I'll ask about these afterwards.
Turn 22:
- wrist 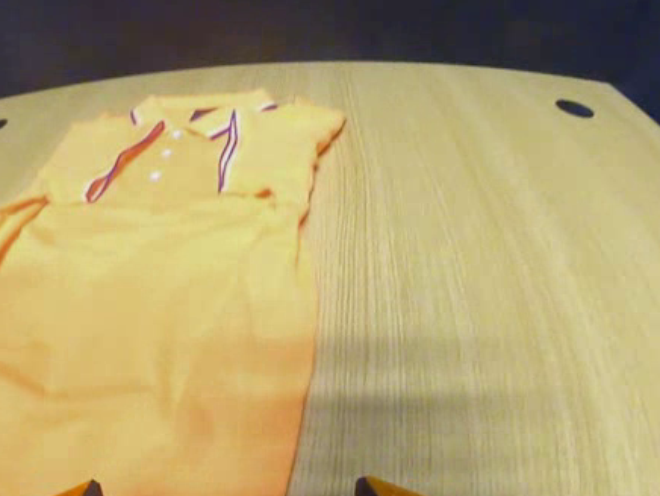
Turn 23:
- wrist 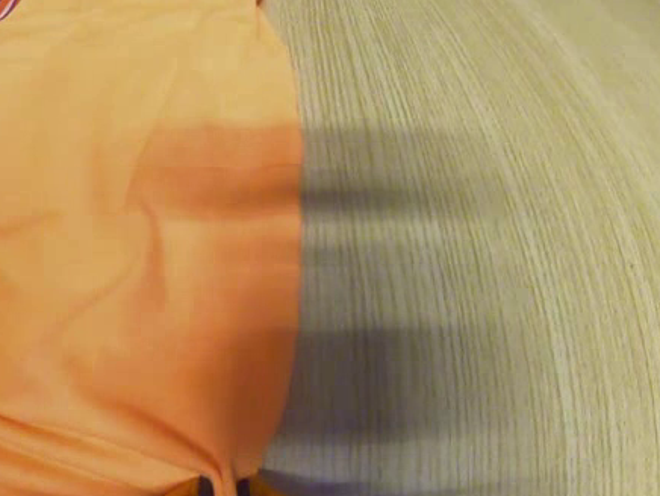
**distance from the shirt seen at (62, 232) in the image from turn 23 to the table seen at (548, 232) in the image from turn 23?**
19 centimetres

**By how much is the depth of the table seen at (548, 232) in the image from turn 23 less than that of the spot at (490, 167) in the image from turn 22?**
25 centimetres

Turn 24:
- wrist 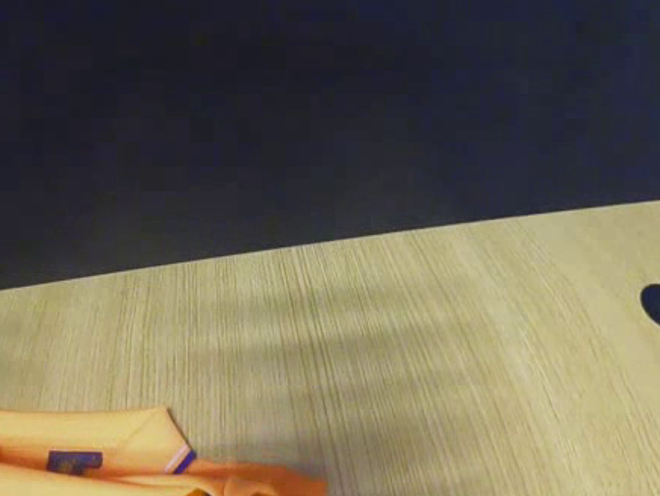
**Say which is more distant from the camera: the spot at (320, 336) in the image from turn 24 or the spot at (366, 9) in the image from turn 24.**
The spot at (320, 336) in the image from turn 24

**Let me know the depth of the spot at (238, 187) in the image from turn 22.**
40 centimetres

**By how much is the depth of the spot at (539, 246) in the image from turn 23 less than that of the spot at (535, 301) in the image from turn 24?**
18 centimetres

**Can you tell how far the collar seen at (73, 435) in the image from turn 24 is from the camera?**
25 centimetres

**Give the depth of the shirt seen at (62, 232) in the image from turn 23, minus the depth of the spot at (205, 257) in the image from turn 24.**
-24 centimetres

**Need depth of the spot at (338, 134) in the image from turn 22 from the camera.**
49 centimetres

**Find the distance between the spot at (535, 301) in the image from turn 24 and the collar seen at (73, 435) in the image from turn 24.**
35 centimetres

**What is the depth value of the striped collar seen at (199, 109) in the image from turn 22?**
55 centimetres

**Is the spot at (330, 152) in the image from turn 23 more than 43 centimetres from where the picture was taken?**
No

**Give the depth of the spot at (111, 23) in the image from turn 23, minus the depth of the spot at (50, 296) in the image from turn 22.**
-5 centimetres

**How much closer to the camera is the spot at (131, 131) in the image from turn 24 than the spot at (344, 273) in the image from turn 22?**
4 centimetres

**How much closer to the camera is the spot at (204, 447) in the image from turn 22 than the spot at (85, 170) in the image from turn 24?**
8 centimetres

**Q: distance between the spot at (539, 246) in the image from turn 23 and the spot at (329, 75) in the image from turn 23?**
13 centimetres

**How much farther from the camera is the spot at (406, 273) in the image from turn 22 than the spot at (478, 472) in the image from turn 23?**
19 centimetres

